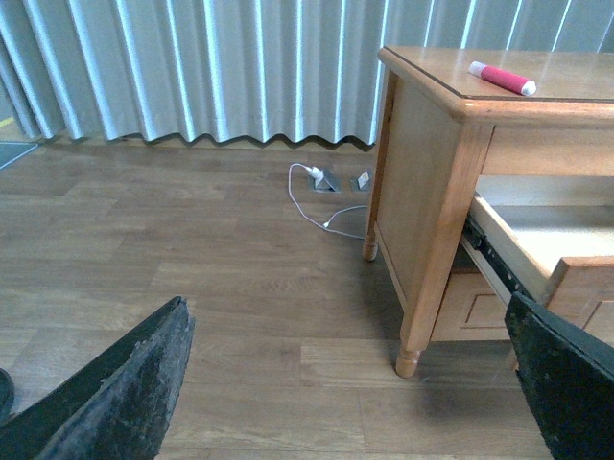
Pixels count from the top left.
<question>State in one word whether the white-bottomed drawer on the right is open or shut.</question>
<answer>Open</answer>
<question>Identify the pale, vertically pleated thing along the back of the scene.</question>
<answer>It is a curtain.</answer>
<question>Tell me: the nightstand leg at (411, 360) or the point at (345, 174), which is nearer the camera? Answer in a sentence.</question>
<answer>The nightstand leg at (411, 360) sits closer.</answer>
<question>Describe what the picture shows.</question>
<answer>A wooden cabinet with a pink and white cylindrical item on top stands on a wood-look floor, with a pale curtain and a white cable behind it and dark gripper fingers in the foreground.</answer>
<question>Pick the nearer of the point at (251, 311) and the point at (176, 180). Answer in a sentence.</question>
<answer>It's the point at (251, 311).</answer>
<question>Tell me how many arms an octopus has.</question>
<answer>An octopus has eight arms.</answer>
